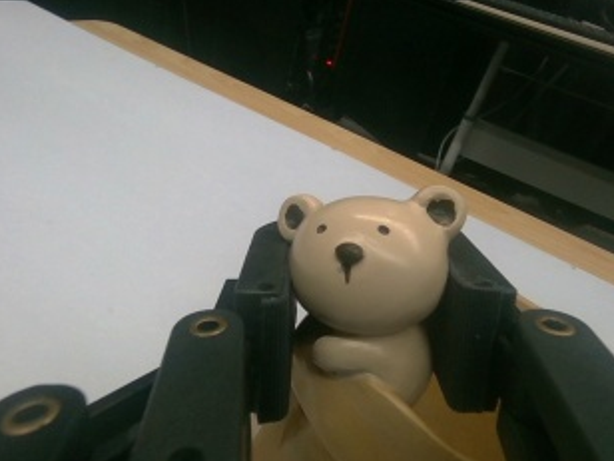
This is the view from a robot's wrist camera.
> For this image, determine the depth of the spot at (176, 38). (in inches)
Estimated at 51.5 in.
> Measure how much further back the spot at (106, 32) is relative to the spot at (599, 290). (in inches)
8.6 in behind.
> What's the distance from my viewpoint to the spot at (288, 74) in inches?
60.4 in.
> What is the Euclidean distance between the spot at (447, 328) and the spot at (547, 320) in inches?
Around 0.7 in.
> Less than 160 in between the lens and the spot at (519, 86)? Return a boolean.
True
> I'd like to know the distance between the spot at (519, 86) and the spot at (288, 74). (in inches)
I get 36.8 in.
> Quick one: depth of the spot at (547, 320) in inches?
The camera is 2.8 in from the spot at (547, 320).
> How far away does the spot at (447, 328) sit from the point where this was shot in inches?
3.1 in, roughly.
